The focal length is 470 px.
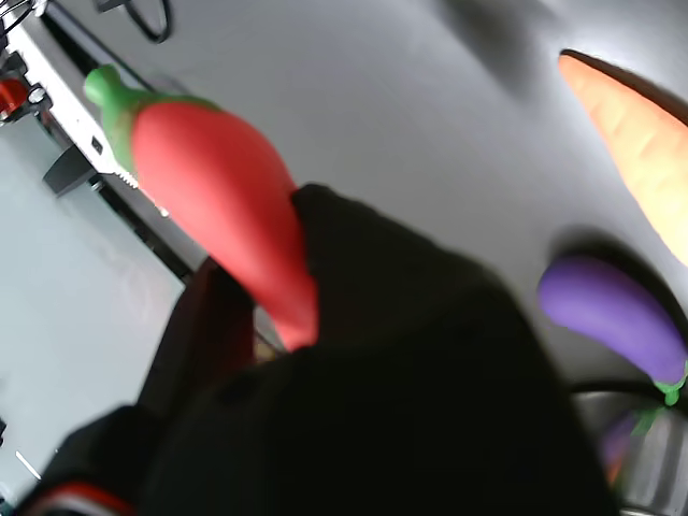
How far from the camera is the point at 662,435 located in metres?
0.220

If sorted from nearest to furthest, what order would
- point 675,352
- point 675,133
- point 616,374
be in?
point 675,133 < point 675,352 < point 616,374

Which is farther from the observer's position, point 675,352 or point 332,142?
point 332,142

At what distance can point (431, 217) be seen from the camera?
0.925ft

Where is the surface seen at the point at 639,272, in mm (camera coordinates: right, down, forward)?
(172, 6, 212)

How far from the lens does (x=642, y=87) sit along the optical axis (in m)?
0.151

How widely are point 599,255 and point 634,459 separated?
0.452 feet

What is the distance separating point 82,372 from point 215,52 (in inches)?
15.73

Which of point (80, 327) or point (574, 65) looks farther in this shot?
point (80, 327)

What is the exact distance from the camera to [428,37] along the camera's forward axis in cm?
20.2

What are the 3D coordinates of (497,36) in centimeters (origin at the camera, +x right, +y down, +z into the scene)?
(7.5, -10.3, 18.0)

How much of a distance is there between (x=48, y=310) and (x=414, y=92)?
19.00 inches

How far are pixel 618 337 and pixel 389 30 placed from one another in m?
0.200

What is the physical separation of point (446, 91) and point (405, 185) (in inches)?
2.86

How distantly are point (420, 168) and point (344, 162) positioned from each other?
5.4 cm

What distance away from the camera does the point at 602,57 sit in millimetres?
155

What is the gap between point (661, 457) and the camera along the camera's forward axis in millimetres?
208

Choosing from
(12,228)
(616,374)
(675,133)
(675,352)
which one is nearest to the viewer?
(675,133)

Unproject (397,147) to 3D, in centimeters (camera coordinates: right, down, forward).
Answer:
(3.7, -6.5, 26.1)

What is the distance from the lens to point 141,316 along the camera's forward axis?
53.4 centimetres

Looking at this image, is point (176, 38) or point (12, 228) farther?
point (12, 228)

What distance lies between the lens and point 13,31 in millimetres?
371

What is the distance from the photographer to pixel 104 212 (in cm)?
54.5
